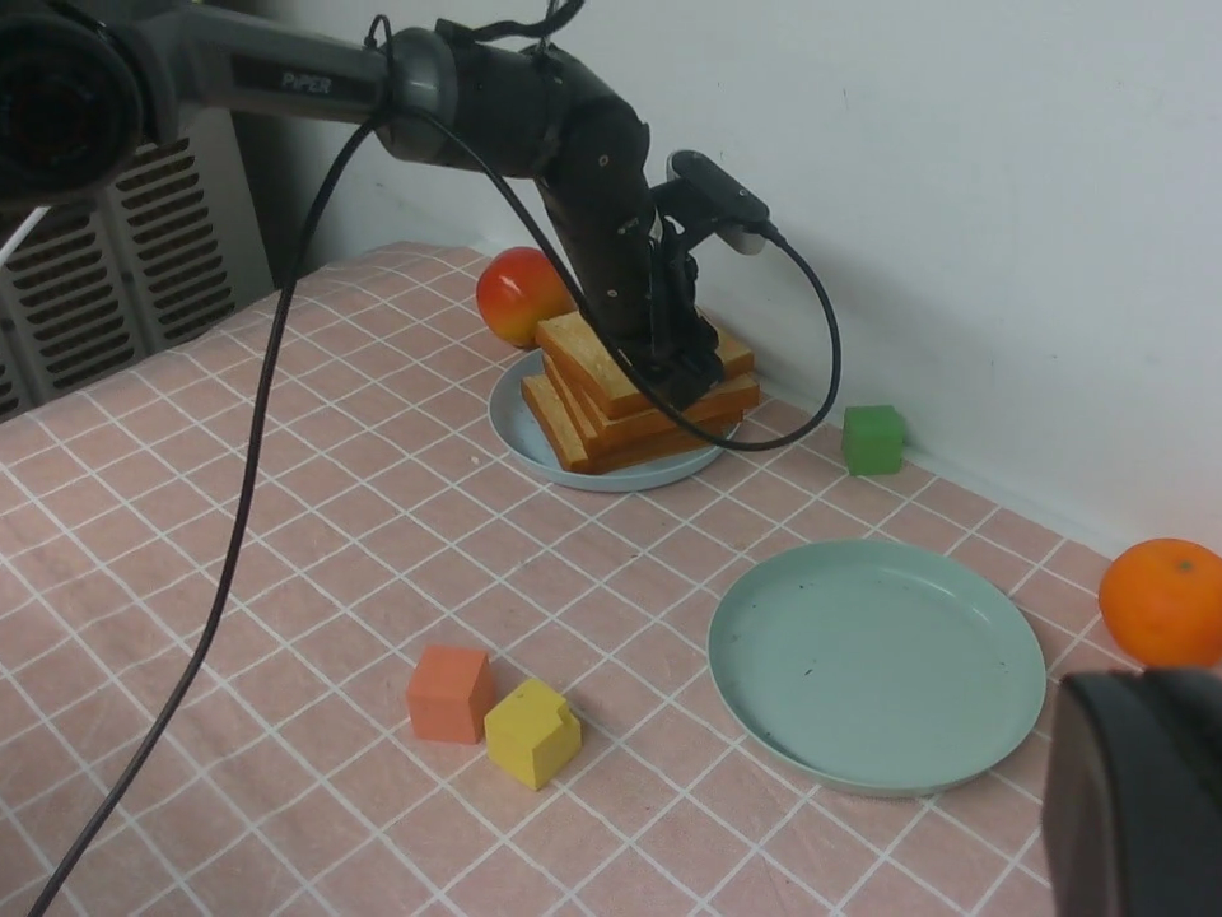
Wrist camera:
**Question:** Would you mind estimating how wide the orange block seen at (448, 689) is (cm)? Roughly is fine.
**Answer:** 5

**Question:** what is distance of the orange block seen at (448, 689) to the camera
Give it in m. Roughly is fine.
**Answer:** 0.61

